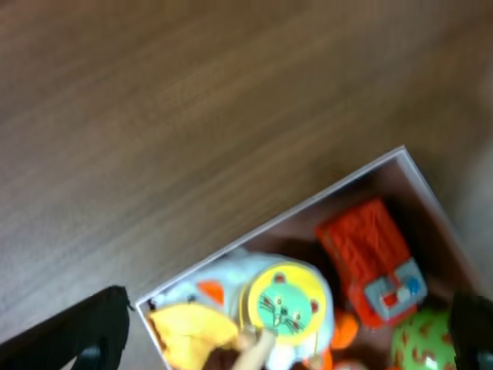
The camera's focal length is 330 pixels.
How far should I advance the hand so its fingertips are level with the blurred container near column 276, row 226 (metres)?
roughly 0.173 m
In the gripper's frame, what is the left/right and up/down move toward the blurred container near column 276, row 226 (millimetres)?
left: 12 mm, down: 87 mm
